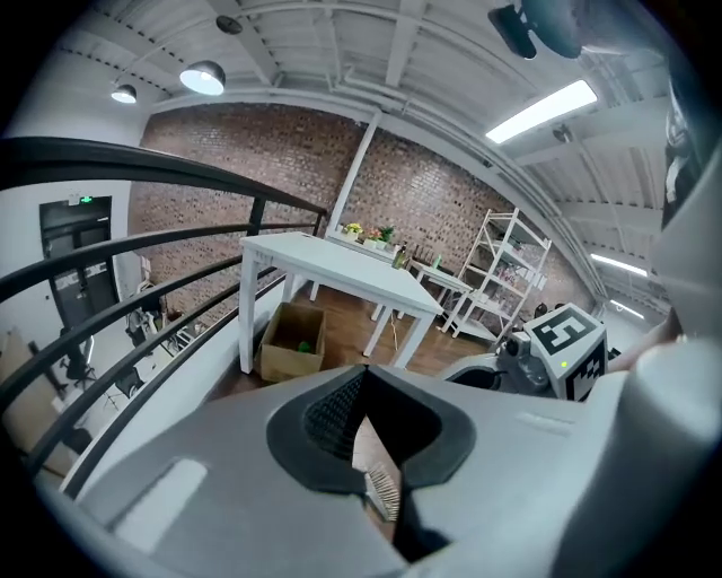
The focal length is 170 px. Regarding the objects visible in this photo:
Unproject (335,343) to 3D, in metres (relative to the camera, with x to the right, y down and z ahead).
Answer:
(-0.216, 0.443, 1.313)

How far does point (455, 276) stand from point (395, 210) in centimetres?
143.5

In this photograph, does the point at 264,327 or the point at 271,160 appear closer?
the point at 264,327

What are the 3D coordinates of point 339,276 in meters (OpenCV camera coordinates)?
(-0.079, -0.041, 0.559)

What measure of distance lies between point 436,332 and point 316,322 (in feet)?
5.62

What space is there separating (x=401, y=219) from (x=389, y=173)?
67.7cm

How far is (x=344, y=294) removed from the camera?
2254 millimetres

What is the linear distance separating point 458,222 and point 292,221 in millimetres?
2513

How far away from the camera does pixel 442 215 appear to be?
229.3 centimetres

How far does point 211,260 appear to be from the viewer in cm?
239.0

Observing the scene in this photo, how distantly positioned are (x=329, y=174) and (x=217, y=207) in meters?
1.98

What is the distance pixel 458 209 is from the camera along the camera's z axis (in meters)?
2.26

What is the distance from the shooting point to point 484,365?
0.16 meters

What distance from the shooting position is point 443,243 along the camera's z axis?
2439mm

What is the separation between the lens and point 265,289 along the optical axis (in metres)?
1.25

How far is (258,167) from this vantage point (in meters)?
2.02

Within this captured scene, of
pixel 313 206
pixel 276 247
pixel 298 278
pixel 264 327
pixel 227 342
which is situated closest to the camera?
pixel 276 247

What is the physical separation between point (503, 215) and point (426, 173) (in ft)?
4.14

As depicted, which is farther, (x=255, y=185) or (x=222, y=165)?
(x=222, y=165)

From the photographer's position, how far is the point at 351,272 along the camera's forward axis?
609mm

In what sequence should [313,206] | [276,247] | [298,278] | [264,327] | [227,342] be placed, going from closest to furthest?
[276,247], [227,342], [264,327], [313,206], [298,278]

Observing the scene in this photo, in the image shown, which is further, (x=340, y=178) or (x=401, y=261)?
(x=340, y=178)

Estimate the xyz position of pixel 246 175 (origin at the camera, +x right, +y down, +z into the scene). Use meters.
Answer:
(-1.802, -1.753, 2.053)
